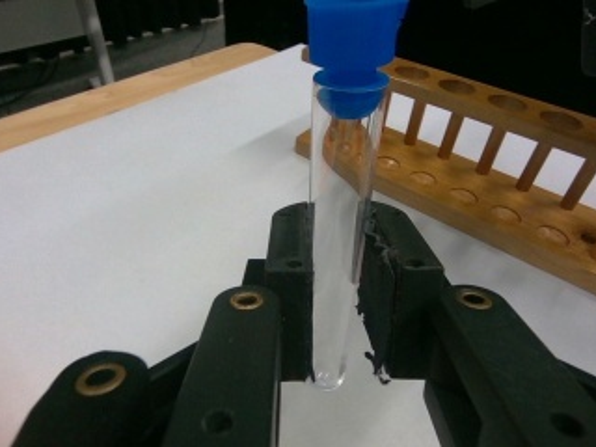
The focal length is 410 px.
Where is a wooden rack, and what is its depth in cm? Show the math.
Location: (535, 222)
Opposite edges: (502, 247), (545, 105)
Span in the image = √((545 - 502)² + (247 - 105)²) = 148 px
True span ≈ 9.0 cm
Depth = focal length · true span / span in the image = 410 · 9.0 / 148 = 24.9 cm
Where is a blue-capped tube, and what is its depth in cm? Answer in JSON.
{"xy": [354, 25], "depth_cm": 5.5}
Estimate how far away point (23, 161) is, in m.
0.305
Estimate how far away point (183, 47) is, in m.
2.057
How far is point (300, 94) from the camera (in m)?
0.416
